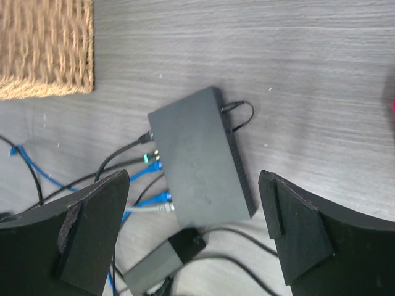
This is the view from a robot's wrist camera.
### How far back from the lens is the switch seen at (197, 154)?
29.6cm

### How far back from the lens is the narrower adapter brick seen at (157, 262)?
29.7cm

### How far back from the lens is the surface at (377, 50)?
22.6cm

